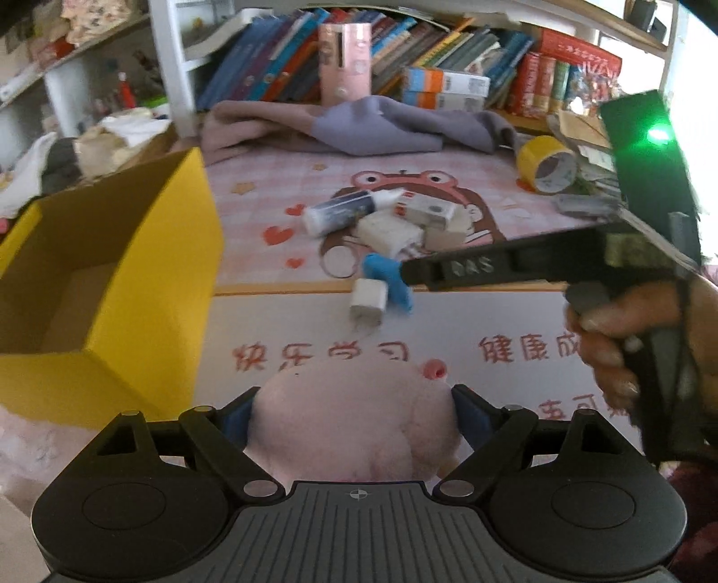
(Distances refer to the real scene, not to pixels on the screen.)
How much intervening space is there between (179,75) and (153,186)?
0.35m

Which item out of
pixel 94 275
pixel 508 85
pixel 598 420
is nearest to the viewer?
pixel 598 420

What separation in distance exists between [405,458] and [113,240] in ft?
1.22

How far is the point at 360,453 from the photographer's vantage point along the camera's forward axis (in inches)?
4.08

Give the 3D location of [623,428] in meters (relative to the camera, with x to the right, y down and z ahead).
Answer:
(0.222, 0.100, 0.204)

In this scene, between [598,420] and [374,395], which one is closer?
[598,420]

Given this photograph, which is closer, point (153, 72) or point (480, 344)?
point (480, 344)

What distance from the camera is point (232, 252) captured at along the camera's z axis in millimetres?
331

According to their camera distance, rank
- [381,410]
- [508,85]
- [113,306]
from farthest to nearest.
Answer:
[508,85] → [113,306] → [381,410]

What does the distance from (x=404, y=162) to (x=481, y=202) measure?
0.14 m

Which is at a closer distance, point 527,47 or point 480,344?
point 480,344

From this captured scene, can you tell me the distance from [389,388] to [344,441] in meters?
0.03

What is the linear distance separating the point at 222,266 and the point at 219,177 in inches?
8.00

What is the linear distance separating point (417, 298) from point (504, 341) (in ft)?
0.28

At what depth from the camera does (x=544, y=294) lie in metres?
0.29

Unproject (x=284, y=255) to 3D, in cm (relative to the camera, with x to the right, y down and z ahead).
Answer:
(-7.6, -5.5, 32.6)

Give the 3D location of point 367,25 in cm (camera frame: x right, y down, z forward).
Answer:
(1.1, -45.2, 38.9)

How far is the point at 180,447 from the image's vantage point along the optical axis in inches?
3.23

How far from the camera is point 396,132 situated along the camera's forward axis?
1.453ft

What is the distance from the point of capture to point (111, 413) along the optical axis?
0.563ft

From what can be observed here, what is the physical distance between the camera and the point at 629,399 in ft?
0.43

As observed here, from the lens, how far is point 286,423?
109 millimetres

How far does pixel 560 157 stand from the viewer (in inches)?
15.05
